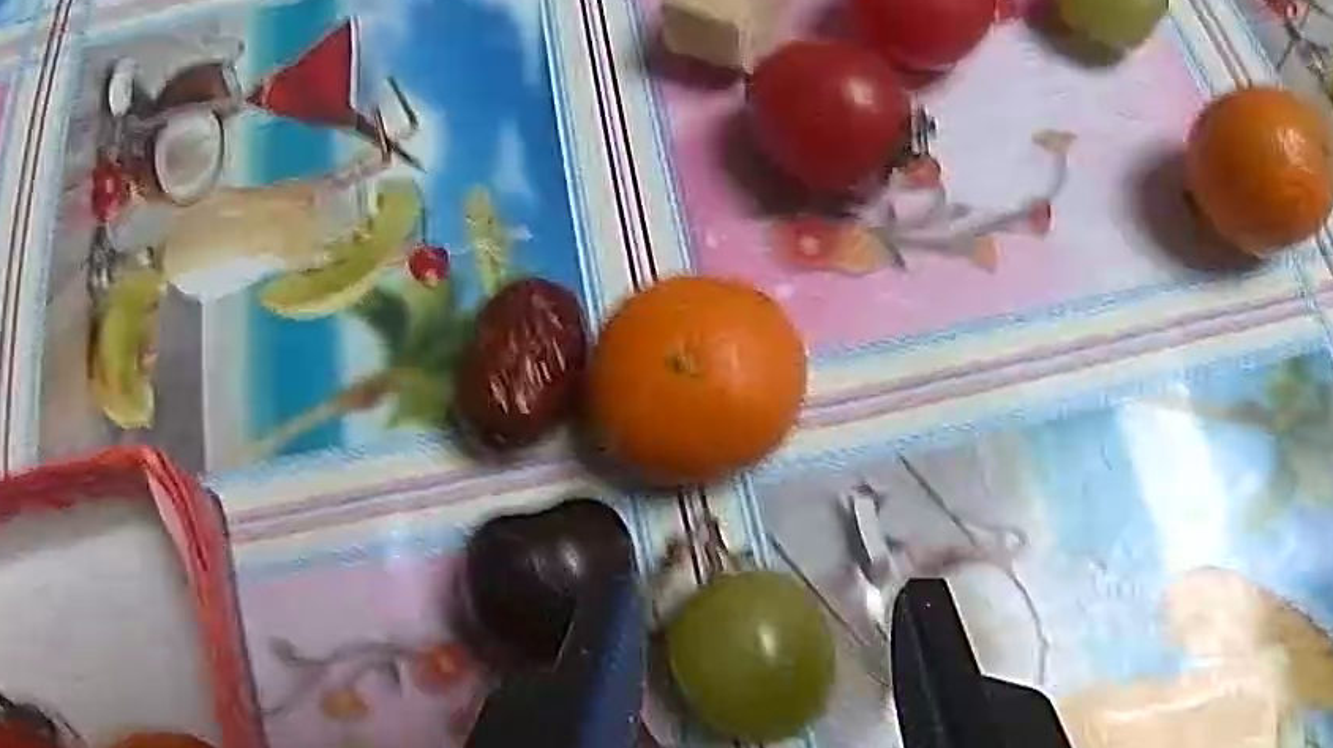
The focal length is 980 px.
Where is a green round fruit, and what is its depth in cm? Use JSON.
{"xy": [752, 654], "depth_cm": 13.6}
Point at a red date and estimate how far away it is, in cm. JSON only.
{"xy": [523, 366], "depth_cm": 15.6}
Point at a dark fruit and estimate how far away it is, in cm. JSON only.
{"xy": [544, 572], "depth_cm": 13.9}
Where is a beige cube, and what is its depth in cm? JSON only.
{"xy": [725, 7], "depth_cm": 17.9}
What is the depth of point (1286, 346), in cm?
17.9
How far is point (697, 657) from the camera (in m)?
0.137
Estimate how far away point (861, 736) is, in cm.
14.9
